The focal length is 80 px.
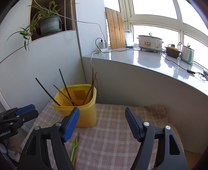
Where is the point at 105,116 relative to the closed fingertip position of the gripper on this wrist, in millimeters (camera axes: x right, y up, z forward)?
(9, -91, 201)

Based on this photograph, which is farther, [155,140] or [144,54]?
[144,54]

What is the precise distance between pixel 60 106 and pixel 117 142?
22.0 centimetres

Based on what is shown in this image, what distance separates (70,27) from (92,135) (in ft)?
2.090

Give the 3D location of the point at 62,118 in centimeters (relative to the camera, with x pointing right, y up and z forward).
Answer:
(-19.4, -14.8, 32.7)

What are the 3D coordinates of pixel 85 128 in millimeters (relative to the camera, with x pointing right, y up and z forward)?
(-69, -165, 286)

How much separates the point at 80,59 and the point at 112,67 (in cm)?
27.5

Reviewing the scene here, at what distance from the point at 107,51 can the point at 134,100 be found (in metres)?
0.425

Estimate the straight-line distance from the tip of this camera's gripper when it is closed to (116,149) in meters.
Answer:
0.192

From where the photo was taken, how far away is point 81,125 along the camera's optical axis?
10.92 inches

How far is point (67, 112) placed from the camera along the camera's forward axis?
0.214 meters

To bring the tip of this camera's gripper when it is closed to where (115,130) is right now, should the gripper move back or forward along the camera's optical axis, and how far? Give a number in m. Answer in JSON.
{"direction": "forward", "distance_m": 0.142}

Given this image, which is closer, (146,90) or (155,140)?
(155,140)

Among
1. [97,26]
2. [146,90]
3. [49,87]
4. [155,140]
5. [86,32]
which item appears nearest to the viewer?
[155,140]

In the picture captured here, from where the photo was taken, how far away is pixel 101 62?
16.58 inches

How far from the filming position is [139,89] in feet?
1.093

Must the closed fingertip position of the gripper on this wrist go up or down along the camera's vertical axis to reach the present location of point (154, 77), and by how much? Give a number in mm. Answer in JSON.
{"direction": "up", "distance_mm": 71}

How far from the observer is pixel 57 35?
34.8 cm

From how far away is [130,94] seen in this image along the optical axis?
0.380 metres

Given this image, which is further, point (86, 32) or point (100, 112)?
point (86, 32)

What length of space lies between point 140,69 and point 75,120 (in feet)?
0.956

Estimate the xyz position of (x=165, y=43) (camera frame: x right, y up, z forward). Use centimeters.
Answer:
(66.5, 45.9, 55.9)

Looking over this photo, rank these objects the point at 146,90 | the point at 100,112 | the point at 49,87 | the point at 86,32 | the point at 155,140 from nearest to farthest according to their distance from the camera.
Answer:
the point at 155,140
the point at 146,90
the point at 100,112
the point at 49,87
the point at 86,32

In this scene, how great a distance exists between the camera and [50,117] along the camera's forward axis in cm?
32.8

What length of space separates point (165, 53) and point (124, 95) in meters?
0.692

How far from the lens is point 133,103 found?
1.281 feet

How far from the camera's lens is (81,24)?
414mm
